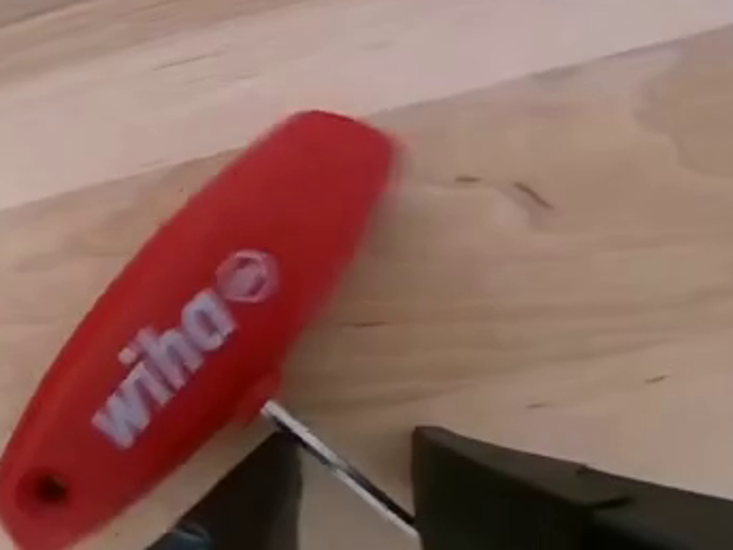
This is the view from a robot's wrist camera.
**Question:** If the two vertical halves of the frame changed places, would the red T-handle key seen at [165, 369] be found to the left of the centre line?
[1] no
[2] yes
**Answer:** 1

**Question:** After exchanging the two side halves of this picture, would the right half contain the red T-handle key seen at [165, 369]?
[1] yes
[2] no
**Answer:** 1

